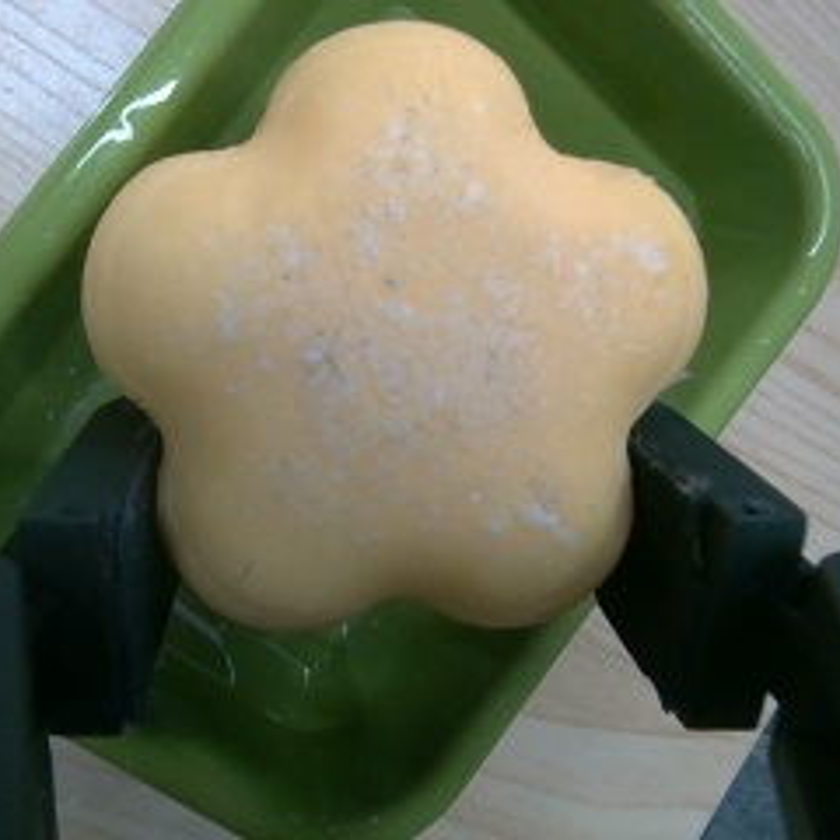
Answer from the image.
How far from the camera would you say the flower-shaped soap is, in cm? Answer in JSON.

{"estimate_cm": 7.1}

How wide is the flower-shaped soap where the fingers would close on it, in cm? Answer in JSON.

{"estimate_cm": 6.3}

